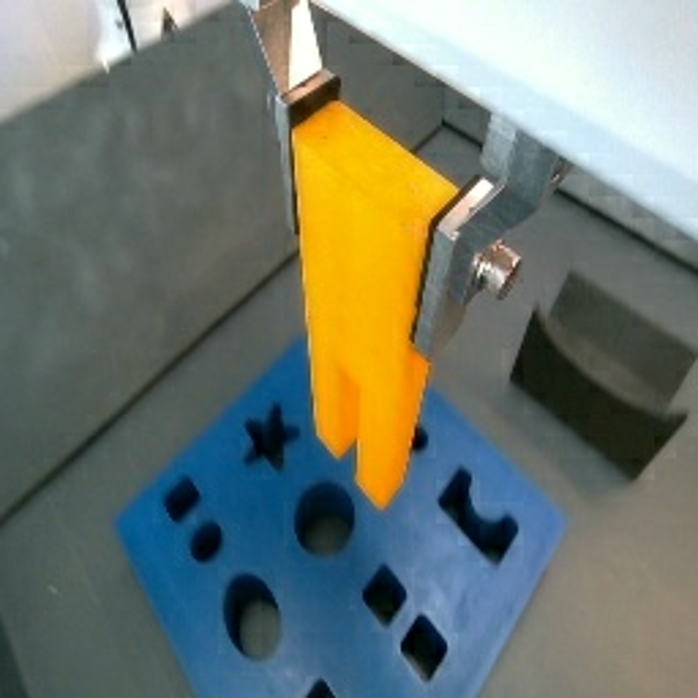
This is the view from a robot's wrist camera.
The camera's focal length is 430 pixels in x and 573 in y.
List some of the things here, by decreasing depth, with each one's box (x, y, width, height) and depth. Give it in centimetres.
- dark gray curved block: [513, 273, 182, 204], 40.5 cm
- blue board with holes: [117, 344, 447, 354], 28.8 cm

